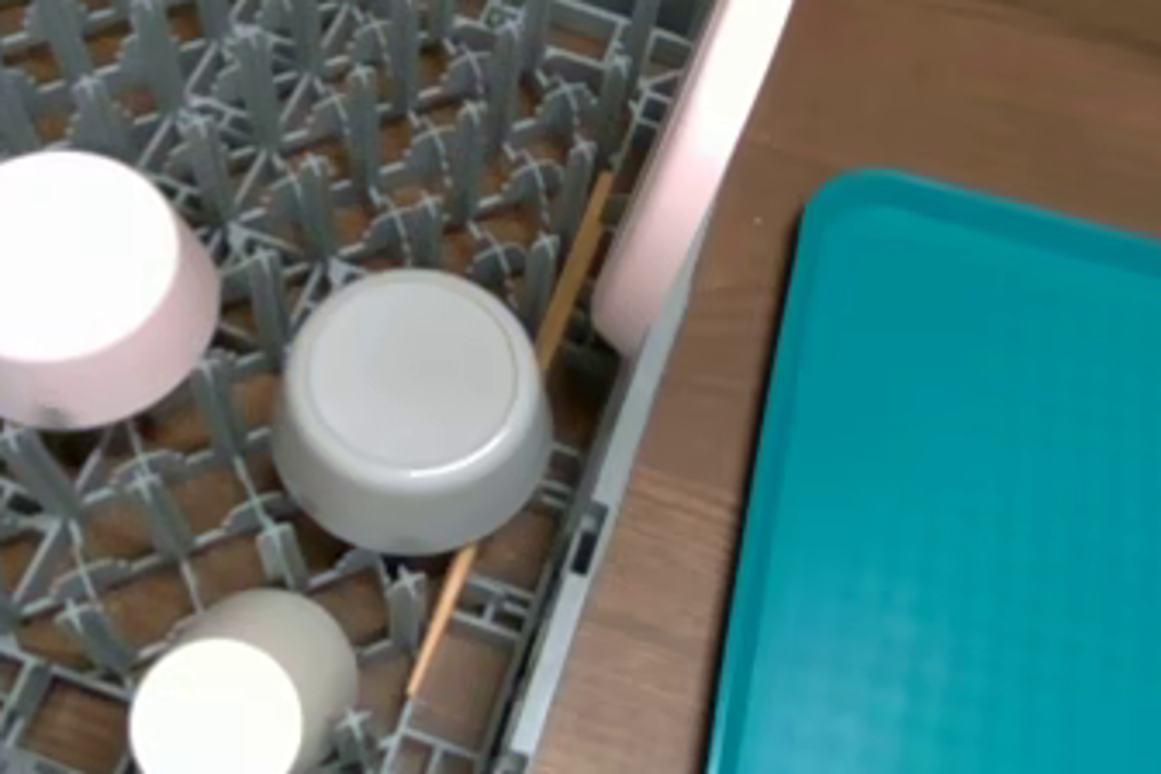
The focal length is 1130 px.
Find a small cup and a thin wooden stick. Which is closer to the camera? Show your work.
Small cup: pixel (409, 444), depth ≈ 42.3 cm
Thin wooden stick: pixel (564, 316), depth ≈ 52.0 cm
Compare the depths: 42.3 < 52.0
Answer: small cup
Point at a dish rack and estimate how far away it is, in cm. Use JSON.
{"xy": [357, 19], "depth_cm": 59.9}
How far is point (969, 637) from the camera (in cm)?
51.4
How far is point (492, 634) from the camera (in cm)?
48.0
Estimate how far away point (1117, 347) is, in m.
0.58
